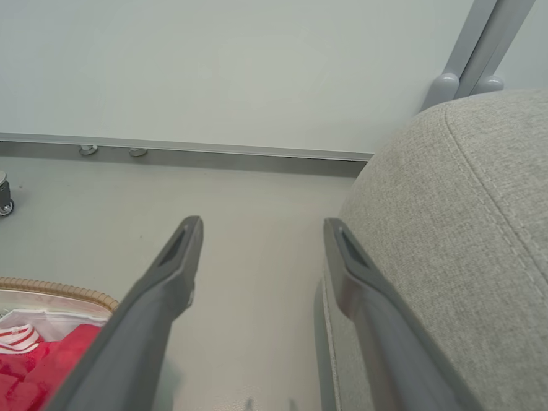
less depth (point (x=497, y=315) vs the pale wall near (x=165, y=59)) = point (x=497, y=315)
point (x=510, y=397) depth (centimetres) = 11.9
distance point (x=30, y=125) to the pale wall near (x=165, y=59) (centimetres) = 32.2
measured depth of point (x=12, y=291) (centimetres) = 29.1
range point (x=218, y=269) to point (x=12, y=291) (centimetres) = 26.3
